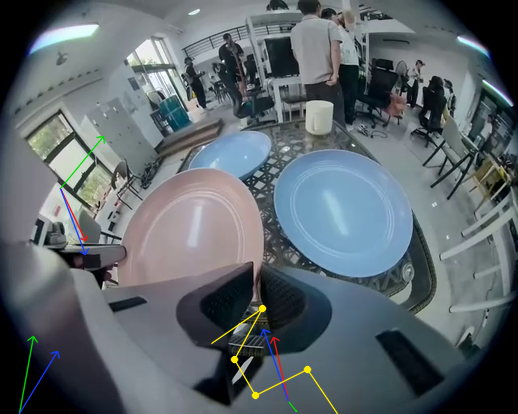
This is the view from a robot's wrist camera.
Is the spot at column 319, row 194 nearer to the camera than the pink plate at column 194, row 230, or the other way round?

Looks like the pink plate at column 194, row 230.

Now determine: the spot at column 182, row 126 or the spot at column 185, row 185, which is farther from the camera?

My answer is the spot at column 182, row 126.

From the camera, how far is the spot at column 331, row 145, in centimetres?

It's about 31.3 cm away.

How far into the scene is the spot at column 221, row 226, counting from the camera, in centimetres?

Somewhere near 15.2 cm.

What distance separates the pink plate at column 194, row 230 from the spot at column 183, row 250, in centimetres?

Around 3.5 cm.

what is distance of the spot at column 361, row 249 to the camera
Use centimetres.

Maybe 14.7 cm.

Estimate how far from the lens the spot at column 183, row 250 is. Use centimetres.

14.9 cm from the camera.

